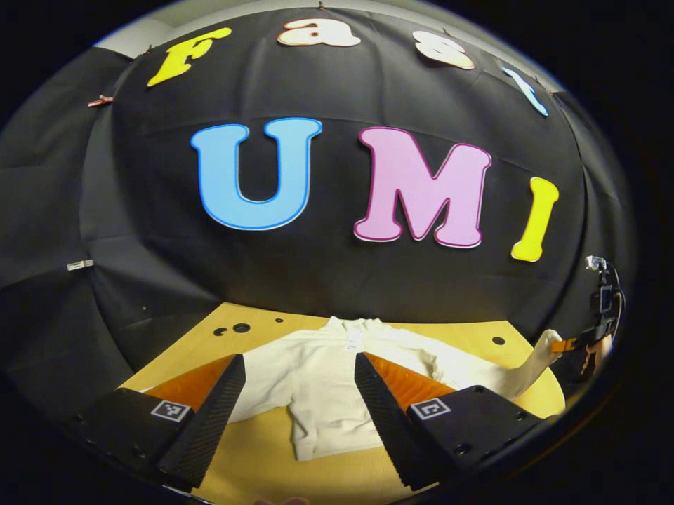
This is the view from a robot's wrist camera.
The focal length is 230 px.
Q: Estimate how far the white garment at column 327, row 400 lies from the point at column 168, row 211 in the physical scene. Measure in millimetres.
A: 707
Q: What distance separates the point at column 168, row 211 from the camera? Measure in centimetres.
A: 52.2
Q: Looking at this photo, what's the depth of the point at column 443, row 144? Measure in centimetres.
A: 43.3
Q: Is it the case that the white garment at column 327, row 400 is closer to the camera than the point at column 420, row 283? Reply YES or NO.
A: YES
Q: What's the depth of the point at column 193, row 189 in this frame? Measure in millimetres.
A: 493
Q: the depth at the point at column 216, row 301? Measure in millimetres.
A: 729
